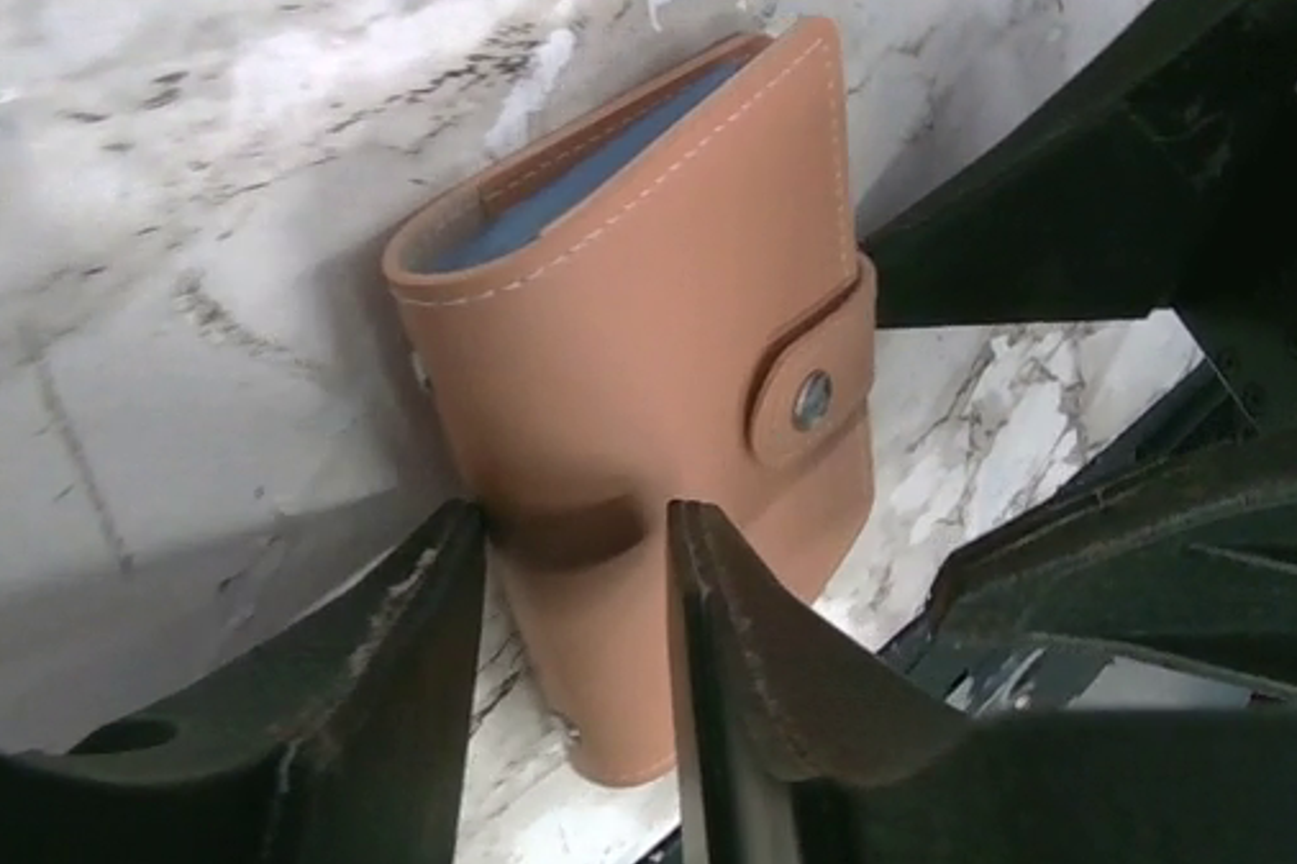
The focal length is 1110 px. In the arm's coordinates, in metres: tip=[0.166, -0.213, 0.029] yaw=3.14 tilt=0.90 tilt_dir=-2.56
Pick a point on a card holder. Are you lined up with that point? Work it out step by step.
Card holder: pixel (634, 275)
Going straight down, the gripper lands at: (580, 525)
Error right in the image ≈ 0.004 m
Error up in the image ≈ 0.036 m
Image right, in the arm's axes = (cos(yaw), sin(yaw)) = (cos(3.14), sin(3.14)) = (-1.000, 0.002)
Image up, in the arm's axes = (-sin(yaw), cos(yaw)) = (-0.002, -1.000)
Move = error right × image right + error up × image up = 0.004 × (-1.000, 0.002) + 0.036 × (-0.002, -1.000) = (-0.004, -0.036) m
New position = tip + move = (0.166, -0.213) + (-0.004, -0.036) = (0.162, -0.249) m
Length of the move = √((-0.004)² + (-0.036)²) = 0.036 m
Lined up (within 0.02 m)? 0.036 ≥ 0.02, so no
